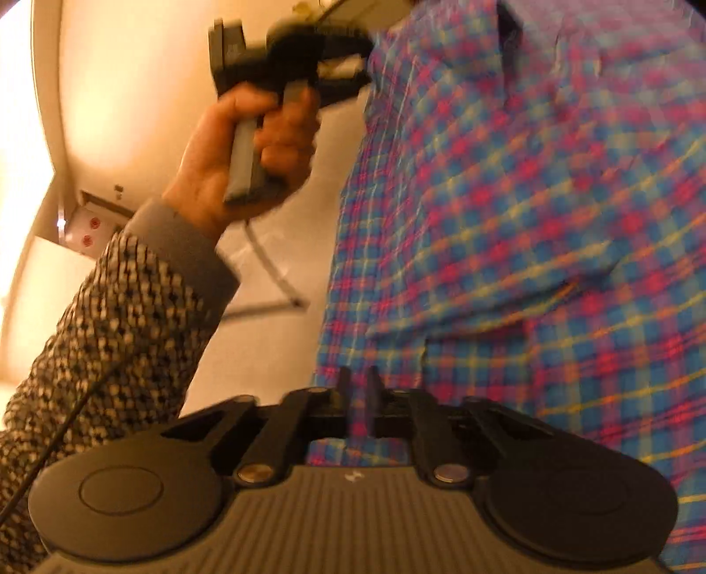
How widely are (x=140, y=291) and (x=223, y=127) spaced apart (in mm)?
141

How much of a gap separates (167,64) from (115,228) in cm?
274.7

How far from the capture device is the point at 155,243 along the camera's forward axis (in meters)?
0.215

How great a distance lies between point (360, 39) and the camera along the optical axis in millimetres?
224

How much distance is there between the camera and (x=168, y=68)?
1.709 metres

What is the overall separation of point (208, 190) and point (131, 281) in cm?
9.2

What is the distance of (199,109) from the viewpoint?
7.163 ft

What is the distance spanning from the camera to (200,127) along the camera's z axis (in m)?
0.211

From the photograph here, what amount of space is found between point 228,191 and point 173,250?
0.061 m

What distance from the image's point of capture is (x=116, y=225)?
3534mm

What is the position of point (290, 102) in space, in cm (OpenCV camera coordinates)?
(-5.3, -15.9, 21.7)

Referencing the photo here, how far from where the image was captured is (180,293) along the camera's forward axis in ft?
0.750

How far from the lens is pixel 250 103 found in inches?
8.06

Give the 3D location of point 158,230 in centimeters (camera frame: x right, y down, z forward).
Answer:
(-15.4, -5.9, 21.5)

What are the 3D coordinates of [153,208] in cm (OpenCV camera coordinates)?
(-16.3, -7.9, 21.7)

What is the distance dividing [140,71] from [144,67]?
0.056 metres

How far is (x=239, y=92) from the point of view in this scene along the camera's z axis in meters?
0.202

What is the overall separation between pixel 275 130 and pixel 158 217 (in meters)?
0.112
